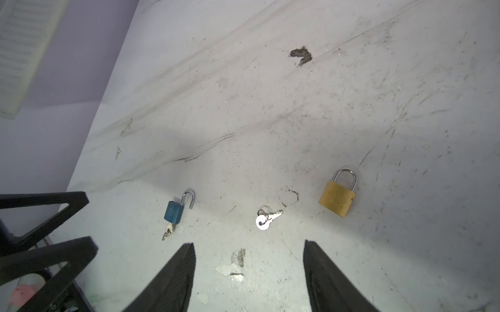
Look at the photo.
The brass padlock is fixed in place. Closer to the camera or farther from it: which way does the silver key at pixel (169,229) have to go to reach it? closer
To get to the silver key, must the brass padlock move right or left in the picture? left
